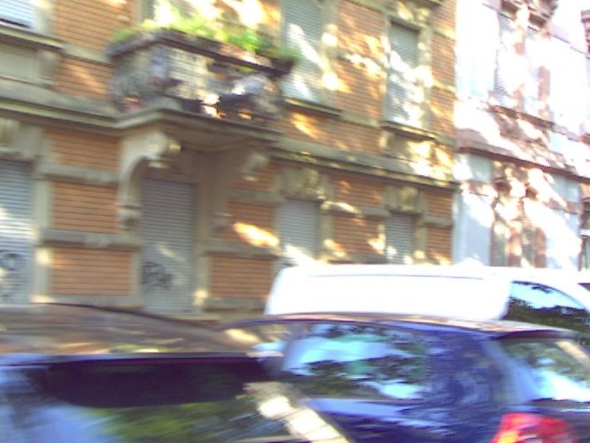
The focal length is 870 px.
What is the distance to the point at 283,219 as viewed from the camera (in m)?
14.6

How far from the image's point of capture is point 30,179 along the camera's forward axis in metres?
11.1

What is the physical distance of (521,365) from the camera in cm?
449

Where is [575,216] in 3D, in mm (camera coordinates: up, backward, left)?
(49, -21810, -6636)

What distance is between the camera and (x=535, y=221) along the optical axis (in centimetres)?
2051

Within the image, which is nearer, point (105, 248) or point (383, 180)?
point (105, 248)

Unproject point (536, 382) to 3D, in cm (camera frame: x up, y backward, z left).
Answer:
(-77, -436, -118)

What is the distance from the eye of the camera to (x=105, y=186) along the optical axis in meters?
11.8

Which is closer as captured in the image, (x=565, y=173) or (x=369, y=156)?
(x=369, y=156)

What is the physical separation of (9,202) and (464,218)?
401 inches

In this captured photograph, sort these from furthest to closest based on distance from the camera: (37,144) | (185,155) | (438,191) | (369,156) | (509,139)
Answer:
(509,139) > (438,191) > (369,156) > (185,155) > (37,144)

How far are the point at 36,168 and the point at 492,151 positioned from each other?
35.2ft

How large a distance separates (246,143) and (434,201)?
5874 mm

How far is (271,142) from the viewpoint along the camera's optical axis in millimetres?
13939

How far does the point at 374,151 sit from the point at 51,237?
22.9ft

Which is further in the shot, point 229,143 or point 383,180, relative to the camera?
point 383,180

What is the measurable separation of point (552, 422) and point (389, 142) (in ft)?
40.5

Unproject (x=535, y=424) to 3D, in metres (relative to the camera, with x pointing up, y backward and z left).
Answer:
(-0.96, -4.33, -1.17)

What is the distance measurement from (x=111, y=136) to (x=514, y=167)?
10305 mm

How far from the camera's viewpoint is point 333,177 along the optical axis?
1530 cm

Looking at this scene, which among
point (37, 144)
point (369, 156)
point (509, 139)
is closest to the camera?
point (37, 144)

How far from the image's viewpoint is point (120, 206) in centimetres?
1191

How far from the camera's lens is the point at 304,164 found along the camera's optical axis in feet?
48.0
